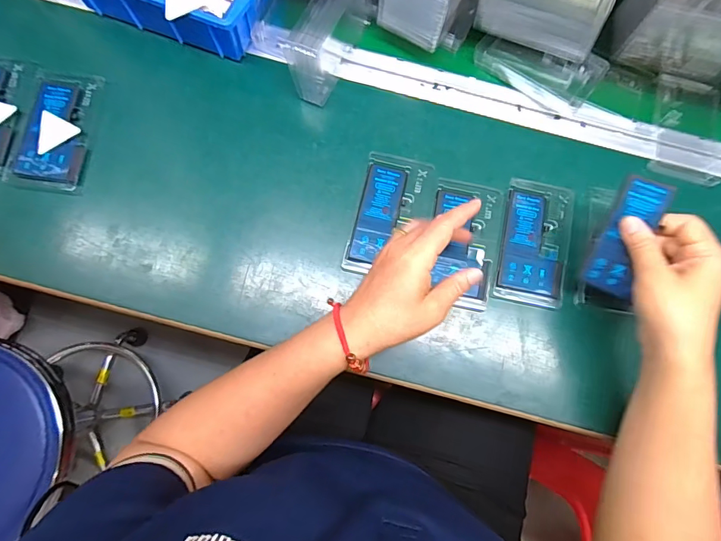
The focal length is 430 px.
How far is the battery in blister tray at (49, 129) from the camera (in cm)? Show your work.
Edge pixels: (68, 76), (41, 188)
Real span: about 12.0 cm
Span in pixels = sqrt((68 - 41)^2 + (188 - 76)^2) = 115 px
Distance = focal length * real span / span in pixels = 430 * 12.0 / 115 = 44.9 cm
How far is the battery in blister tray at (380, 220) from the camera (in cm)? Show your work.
Edge pixels: (395, 157), (363, 274)
Real span: about 12.3 cm
Span in pixels = sqrt((395 - 363)^2 + (274 - 157)^2) = 121 px
Distance = focal length * real span / span in pixels = 430 * 12.3 / 121 = 43.7 cm
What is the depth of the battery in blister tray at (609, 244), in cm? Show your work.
Edge pixels: (648, 180), (602, 296)
Real span: about 11.0 cm
Span in pixels = sqrt((648 - 602)^2 + (296 - 180)^2) = 125 px
Distance = focal length * real span / span in pixels = 430 * 11.0 / 125 = 37.8 cm
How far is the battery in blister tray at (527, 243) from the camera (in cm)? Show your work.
Edge pixels: (544, 185), (526, 304)
Real span: about 12.4 cm
Span in pixels = sqrt((544 - 526)^2 + (304 - 185)^2) = 120 px
Distance = focal length * real span / span in pixels = 430 * 12.4 / 120 = 44.4 cm
